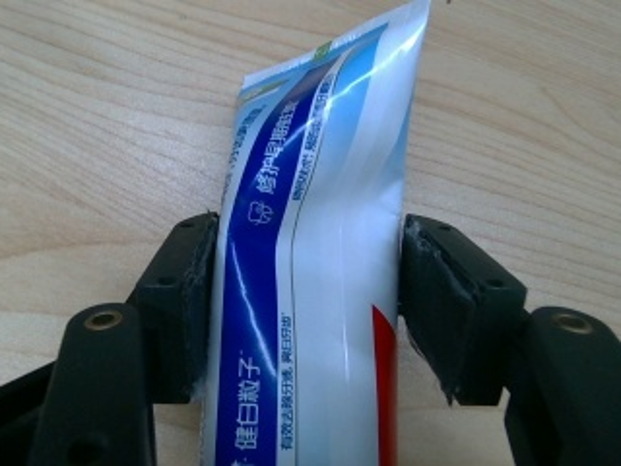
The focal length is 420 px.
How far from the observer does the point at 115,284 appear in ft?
0.353

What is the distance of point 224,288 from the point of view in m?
0.073

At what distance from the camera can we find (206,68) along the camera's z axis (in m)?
0.131

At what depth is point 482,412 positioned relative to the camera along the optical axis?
0.118 m

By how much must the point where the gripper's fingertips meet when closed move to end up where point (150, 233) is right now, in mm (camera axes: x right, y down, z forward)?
(-44, -6, 0)

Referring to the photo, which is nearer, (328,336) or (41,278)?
(328,336)

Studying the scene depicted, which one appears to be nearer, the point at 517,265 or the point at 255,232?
the point at 255,232

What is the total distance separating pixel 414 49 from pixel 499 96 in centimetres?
8.4

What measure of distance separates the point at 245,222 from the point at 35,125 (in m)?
0.081

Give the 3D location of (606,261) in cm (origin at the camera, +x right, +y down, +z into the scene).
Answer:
(9.2, 0.9, 13.8)

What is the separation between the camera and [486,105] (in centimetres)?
14.7

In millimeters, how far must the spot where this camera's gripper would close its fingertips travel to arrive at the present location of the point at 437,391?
50

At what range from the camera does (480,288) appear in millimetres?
72

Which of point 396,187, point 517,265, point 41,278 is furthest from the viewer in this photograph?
point 517,265

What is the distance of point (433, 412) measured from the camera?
0.115 m

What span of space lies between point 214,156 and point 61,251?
0.163 ft

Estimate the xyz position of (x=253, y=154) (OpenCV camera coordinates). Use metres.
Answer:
(-0.011, -0.015, 0.079)

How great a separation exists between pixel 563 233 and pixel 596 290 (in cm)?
1.9

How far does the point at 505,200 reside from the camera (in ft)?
0.451

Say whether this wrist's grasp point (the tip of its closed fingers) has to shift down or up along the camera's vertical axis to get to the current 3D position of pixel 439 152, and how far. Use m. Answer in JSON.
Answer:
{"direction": "up", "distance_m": 0.032}

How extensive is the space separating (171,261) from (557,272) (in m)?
0.116

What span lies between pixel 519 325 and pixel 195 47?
119 millimetres

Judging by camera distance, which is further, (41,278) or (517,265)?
(517,265)

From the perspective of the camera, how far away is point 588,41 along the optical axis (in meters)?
0.164

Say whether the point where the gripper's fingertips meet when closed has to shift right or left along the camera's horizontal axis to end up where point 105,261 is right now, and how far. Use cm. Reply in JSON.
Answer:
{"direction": "left", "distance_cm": 5.5}

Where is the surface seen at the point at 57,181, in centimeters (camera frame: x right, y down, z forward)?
(-7.1, -1.4, 11.2)

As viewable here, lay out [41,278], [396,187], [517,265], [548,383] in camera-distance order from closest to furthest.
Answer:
[548,383] → [396,187] → [41,278] → [517,265]
